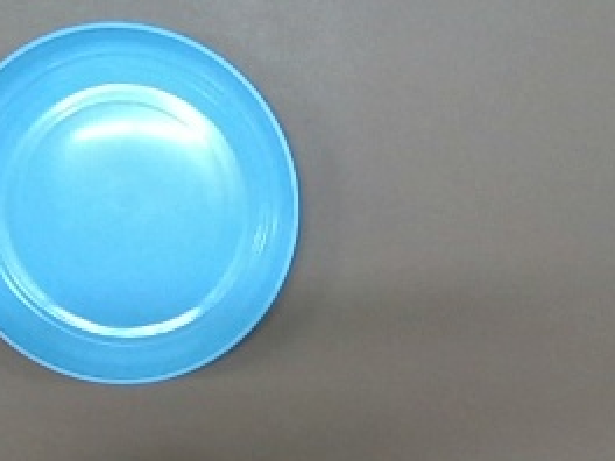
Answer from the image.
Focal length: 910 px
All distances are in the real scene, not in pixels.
[INFO] distance from the spot at x=392, y=310 to the spot at x=217, y=357: 11cm
[INFO] the spot at x=234, y=350 to the spot at x=5, y=287 dist: 14cm
[INFO] measured depth of the spot at x=234, y=350: 53cm
[INFO] estimated depth of the spot at x=534, y=387: 55cm
[INFO] the spot at x=217, y=357 distance from lens: 51cm
